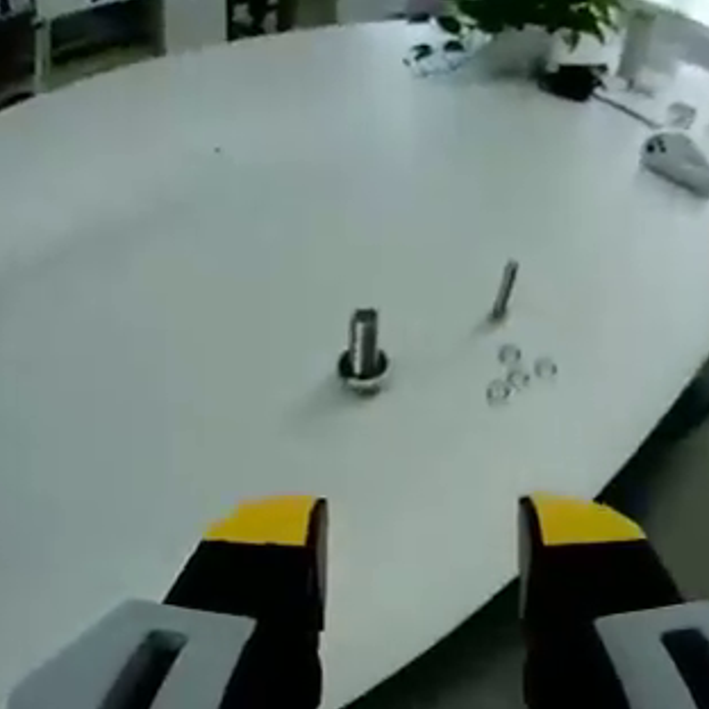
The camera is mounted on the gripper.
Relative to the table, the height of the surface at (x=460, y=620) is 0.000 m.
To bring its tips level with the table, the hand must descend 0.170 m.
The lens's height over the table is 0.291 m.
